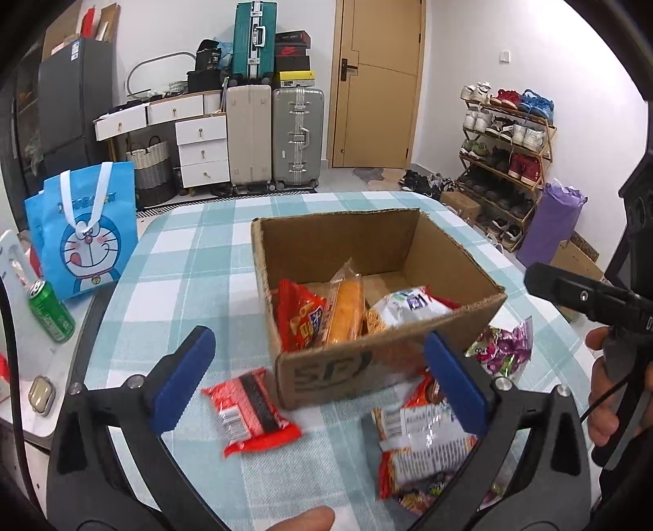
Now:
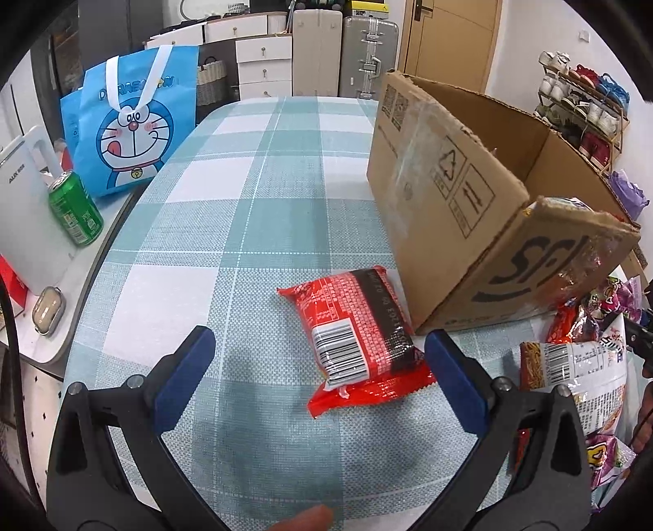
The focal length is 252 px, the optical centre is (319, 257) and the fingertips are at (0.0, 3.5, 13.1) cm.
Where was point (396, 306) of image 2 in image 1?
[264, 396]
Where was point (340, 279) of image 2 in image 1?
[232, 383]
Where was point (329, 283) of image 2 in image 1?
[225, 386]
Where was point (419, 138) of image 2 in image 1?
[261, 287]
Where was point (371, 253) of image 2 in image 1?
[260, 356]
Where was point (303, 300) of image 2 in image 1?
[213, 395]
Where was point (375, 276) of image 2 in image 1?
[252, 378]
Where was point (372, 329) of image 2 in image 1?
[250, 410]
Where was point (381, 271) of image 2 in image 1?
[260, 373]
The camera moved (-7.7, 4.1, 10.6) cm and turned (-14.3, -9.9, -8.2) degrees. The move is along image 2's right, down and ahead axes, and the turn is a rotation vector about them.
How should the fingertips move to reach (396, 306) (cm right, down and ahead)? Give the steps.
In image 1: (264, 396)
Lens distortion: too large to triangulate
Depth ≈ 14.2 cm
Right of the camera ≈ 4.6 cm
Down from the camera ≈ 2.9 cm
Offset = (right, down, depth) - fingertips = (4.6, 2.9, 14.2) - (0.0, 3.5, 13.1) = (4.6, -0.6, 1.1) cm
If I closed now, would that point be between the fingertips? maybe
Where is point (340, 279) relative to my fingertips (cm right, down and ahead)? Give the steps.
In image 1: (232, 383)
Lens distortion: too large to triangulate
Depth ≈ 15.5 cm
Right of the camera = (x - centre x) * depth / focal length = (340 - 319) * 15.5 / 252 = 1.3 cm
Down from the camera = (y - centre y) * depth / focal length = (279 - 257) * 15.5 / 252 = 1.4 cm
Offset = (right, down, depth) - fingertips = (1.3, 1.4, 15.5) - (0.0, 3.5, 13.1) = (1.3, -2.1, 2.4) cm
If I closed now, would that point be between the fingertips? no
